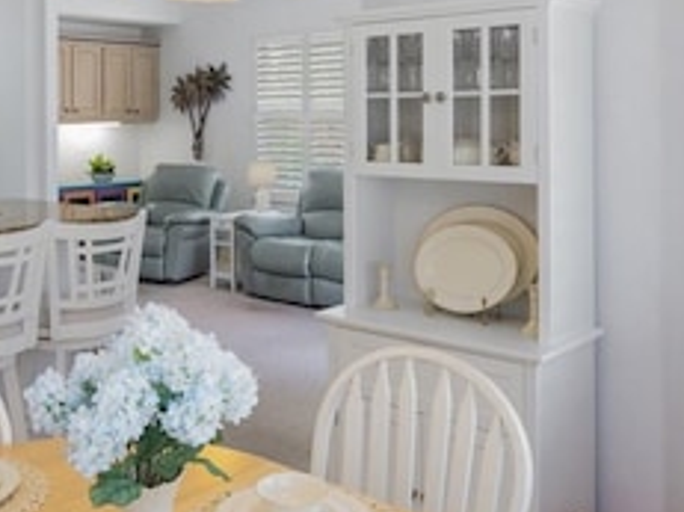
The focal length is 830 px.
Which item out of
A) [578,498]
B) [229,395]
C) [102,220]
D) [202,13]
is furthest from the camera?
[202,13]

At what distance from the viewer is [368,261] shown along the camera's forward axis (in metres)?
2.94

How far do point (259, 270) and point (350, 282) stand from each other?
3.83 m

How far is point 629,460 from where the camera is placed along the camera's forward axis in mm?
2754

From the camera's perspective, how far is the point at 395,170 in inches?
105

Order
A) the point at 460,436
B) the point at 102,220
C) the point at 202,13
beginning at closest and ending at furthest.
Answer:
the point at 460,436 < the point at 102,220 < the point at 202,13

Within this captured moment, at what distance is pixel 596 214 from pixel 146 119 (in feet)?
22.6

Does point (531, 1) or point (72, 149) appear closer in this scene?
point (531, 1)

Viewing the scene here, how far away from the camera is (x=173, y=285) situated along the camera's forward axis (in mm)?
7314

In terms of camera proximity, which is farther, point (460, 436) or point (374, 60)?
point (374, 60)

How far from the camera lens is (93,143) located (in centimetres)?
856

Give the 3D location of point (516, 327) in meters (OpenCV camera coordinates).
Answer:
(0.52, 0.19, 2.73)

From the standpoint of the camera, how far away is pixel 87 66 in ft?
26.2

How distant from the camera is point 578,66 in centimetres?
250

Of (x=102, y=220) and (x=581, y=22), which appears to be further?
(x=102, y=220)

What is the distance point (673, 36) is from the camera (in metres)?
2.45

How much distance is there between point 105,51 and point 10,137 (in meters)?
1.75

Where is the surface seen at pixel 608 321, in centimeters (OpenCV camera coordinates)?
(79, 17, 271)

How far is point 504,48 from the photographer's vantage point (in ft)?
7.92

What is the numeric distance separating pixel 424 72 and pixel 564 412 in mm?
1070

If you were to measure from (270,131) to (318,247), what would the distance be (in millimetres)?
2073

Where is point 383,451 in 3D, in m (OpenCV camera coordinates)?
(0.07, 0.40, 1.90)

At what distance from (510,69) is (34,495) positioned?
1.67 meters
